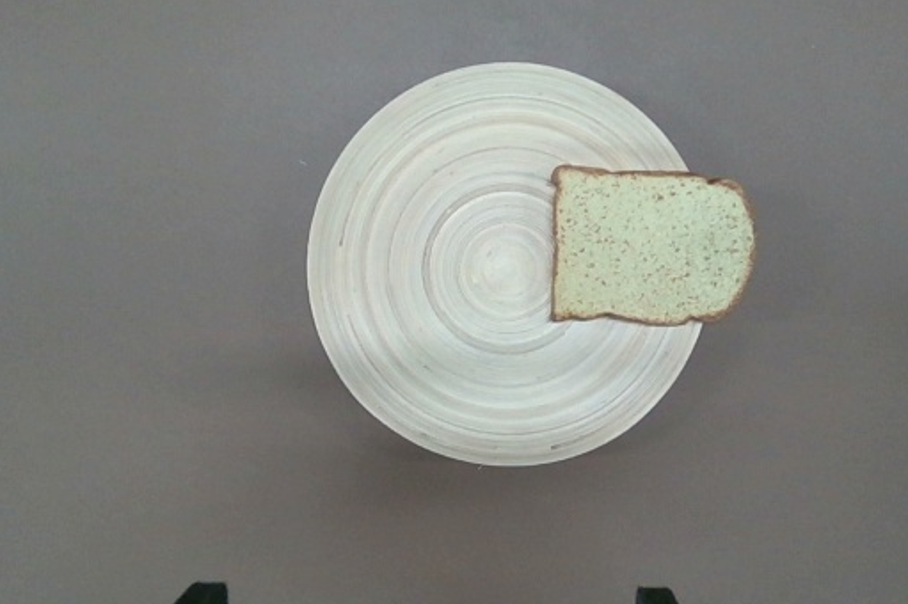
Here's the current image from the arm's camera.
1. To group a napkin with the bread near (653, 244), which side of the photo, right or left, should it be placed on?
Right.
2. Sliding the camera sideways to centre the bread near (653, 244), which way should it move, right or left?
Right.
